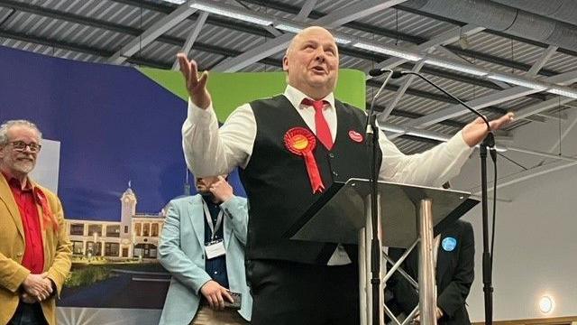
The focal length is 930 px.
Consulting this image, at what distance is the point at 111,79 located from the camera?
5.12 metres

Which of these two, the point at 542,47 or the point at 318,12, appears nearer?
the point at 318,12

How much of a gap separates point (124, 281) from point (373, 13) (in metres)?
6.92

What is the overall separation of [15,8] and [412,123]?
6.93m

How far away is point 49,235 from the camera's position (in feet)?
14.1

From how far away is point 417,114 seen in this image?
15195 millimetres

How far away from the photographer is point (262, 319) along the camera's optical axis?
240 centimetres

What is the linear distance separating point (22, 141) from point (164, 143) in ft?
3.43

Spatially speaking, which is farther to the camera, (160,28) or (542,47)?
(542,47)

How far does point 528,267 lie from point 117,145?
12.6m

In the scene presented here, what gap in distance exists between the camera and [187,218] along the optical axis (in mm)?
4707

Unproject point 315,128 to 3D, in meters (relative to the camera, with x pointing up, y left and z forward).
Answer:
(0.09, -0.07, 2.54)

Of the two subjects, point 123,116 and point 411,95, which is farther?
point 411,95

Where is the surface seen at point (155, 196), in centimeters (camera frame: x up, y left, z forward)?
(-18, 72, 505)

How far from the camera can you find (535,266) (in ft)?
53.5

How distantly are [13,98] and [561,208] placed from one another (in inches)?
507

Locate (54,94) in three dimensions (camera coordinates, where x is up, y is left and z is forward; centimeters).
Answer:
(36, 125, 496)

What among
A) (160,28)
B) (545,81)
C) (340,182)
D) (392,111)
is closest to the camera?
(340,182)

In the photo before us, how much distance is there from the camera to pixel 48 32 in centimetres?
1109

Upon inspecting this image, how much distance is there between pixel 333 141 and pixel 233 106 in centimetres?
279

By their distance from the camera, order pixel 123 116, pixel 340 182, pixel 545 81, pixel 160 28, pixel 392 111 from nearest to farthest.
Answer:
pixel 340 182 < pixel 123 116 < pixel 160 28 < pixel 545 81 < pixel 392 111

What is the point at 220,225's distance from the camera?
4.70 meters

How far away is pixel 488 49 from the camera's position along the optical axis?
41.8ft
